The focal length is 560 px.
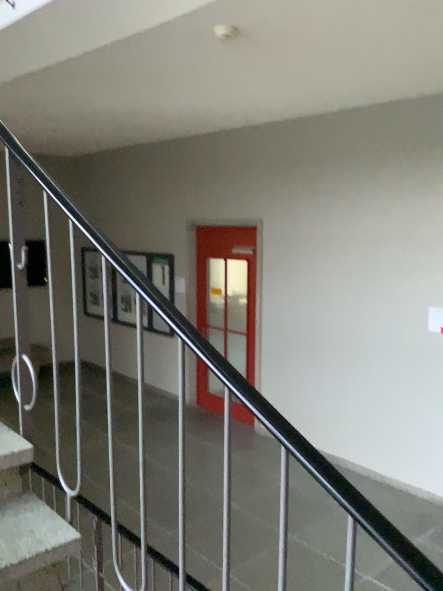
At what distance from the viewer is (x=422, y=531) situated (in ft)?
15.4

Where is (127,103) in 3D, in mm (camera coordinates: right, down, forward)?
(-786, -1596, 4709)

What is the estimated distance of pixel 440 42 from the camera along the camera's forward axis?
318 cm

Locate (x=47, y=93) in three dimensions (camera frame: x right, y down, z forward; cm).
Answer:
(-133, -155, 432)

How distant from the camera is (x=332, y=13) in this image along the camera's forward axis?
277cm

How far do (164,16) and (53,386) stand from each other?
2.01 metres

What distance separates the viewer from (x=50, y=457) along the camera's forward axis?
1.76 metres

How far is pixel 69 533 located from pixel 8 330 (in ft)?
2.47

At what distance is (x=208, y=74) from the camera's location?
3818 mm

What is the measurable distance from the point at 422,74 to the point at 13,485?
3.61 m

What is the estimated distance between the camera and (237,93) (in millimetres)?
4410

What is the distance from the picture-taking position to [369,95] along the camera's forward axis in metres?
4.63

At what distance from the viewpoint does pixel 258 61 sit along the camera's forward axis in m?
3.53

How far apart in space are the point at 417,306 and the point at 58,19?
3504mm

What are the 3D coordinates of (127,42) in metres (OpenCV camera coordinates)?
(-0.53, -1.42, 3.18)

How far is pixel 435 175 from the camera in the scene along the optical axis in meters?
4.67
